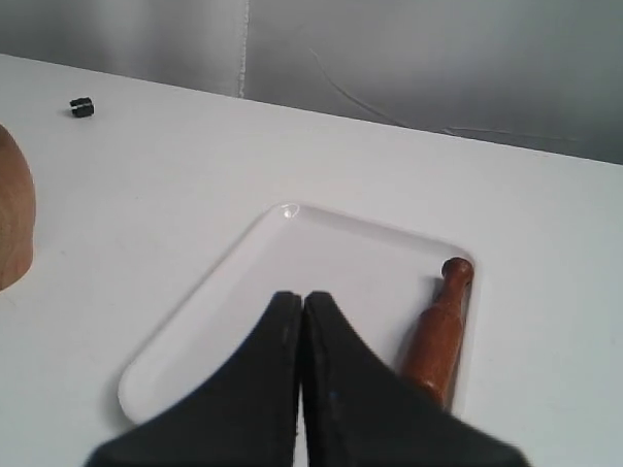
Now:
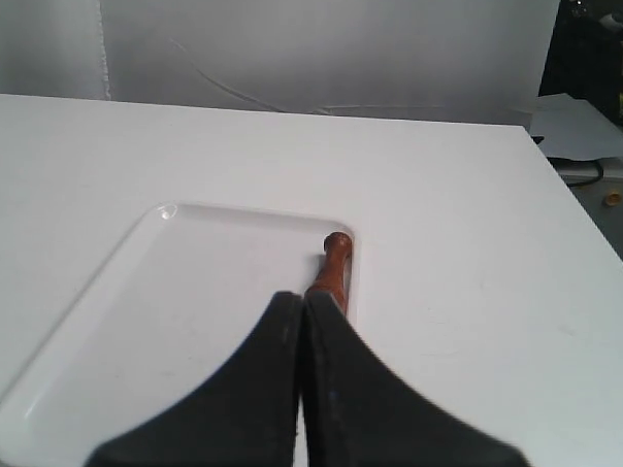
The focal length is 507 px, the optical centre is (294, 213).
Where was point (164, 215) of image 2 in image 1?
[286, 214]
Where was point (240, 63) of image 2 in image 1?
[372, 75]
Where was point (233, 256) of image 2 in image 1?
[349, 264]
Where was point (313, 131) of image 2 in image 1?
[438, 151]
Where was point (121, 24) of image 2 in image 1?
[264, 27]
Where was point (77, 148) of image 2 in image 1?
[213, 140]
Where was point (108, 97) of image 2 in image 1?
[242, 95]
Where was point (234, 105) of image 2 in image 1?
[358, 115]
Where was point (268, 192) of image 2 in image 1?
[388, 206]
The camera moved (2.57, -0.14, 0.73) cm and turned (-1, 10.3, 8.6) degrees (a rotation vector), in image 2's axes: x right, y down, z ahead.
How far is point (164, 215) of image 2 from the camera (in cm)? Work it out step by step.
Same point in image 1: (286, 214)
Lens distortion: small
Without the rotation = (286, 214) rotated by (1, -10.3, -8.6) degrees = (193, 213)
Disparity in x = 193 − 164 = 29 px
Pixels from centre = 193 − 294 = -101 px
Depth = (focal length × move right − pixels from centre × move ahead) / disparity = (507 × 2.57 − (-101) × 0.73) / 29 = (1302.99 − (-73.73)) / 29 = 1376.72 / 29 = 47.5 cm
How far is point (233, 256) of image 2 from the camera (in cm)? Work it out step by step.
Same point in image 1: (349, 264)
Lens distortion: small
Without the rotation = (349, 264) rotated by (1, -10.3, -8.6) degrees = (264, 253)
Disparity in x = 264 − 233 = 31 px
Pixels from centre = 264 − 294 = -30 px
Depth = (focal length × move right − pixels from centre × move ahead) / disparity = (507 × 2.57 − (-30) × 0.73) / 31 = (1302.99 − (-21.9)) / 31 = 1324.89 / 31 = 42.7 cm
